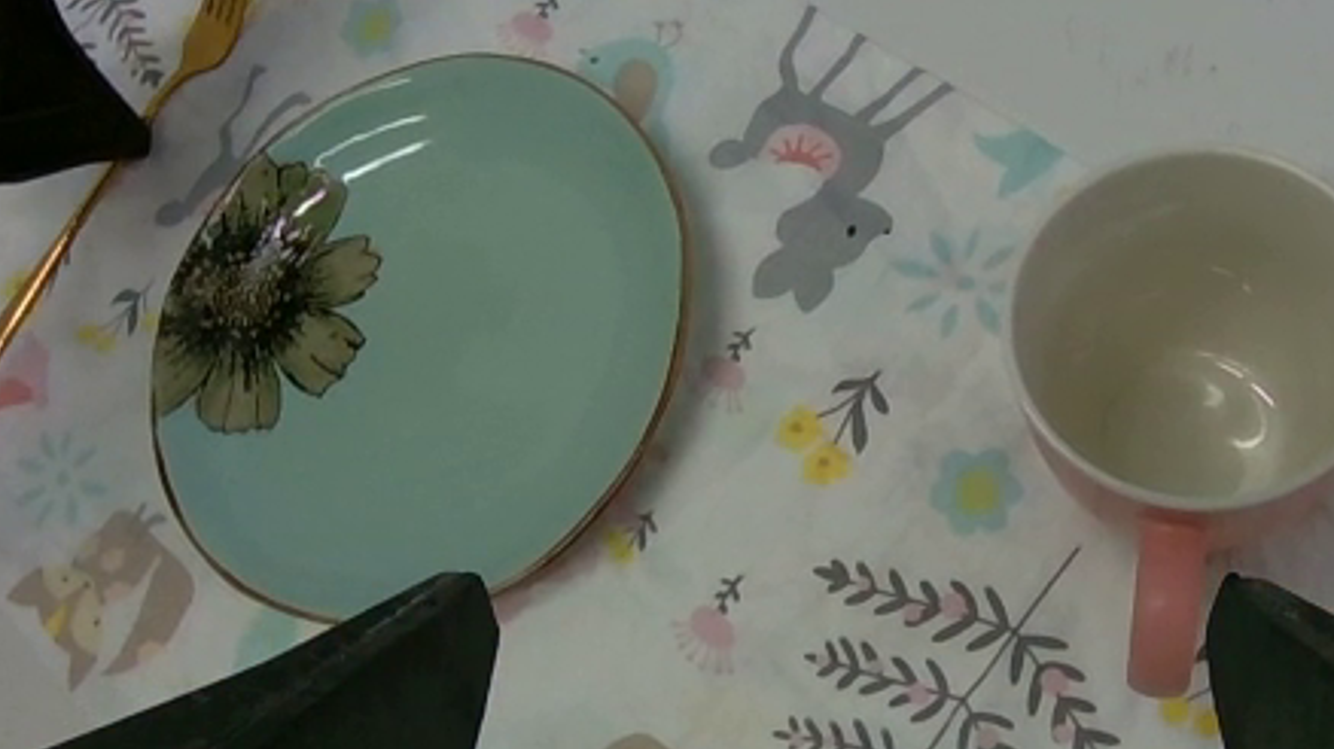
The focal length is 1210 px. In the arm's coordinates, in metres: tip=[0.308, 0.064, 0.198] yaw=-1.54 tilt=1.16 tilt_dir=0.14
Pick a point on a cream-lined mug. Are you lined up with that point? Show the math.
Cream-lined mug: at (1207, 305)
Spot straight below the gripper: (1017, 706)
Offset right in the picture ≈ 0.057 m
Offset up in the picture ≈ 0.100 m
Picture right, in the arm's axes = (cos(yaw), sin(yaw)) = (cos(-1.54), sin(-1.54)) = (0.031, -1.000)
Picture up, in the arm's axes = (-sin(yaw), cos(yaw)) = (1.000, 0.031)
Move = offset right × picture right + offset up × picture up = 0.057 × (0.031, -1.000) + 0.100 × (1.000, 0.031) = (0.102, -0.054) m
Target = tip + move = (0.308, 0.064) + (0.102, -0.054) = (0.410, 0.010) m
Length of the move = √(0.102² + (-0.054)²) = 0.115 m
Lined up (within 0.02 m)? 0.115 ≥ 0.02, so no
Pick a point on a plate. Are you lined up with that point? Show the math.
Plate: at (421, 327)
Spot straight below the gripper: (1017, 706)
Offset right in the picture ≈ -0.196 m
Offset up in the picture ≈ 0.128 m
Picture right, in the arm's axes = (cos(yaw), sin(yaw)) = (cos(-1.54), sin(-1.54)) = (0.031, -1.000)
Picture up, in the arm's axes = (-sin(yaw), cos(yaw)) = (1.000, 0.031)
Move = offset right × picture right + offset up × picture up = -0.196 × (0.031, -1.000) + 0.128 × (1.000, 0.031) = (0.122, 0.200) m
Target = tip + move = (0.308, 0.064) + (0.122, 0.200) = (0.430, 0.264) m
Length of the move = √(0.122² + 0.200²) = 0.234 m
Lined up (within 0.02 m)? 0.234 ≥ 0.02, so no
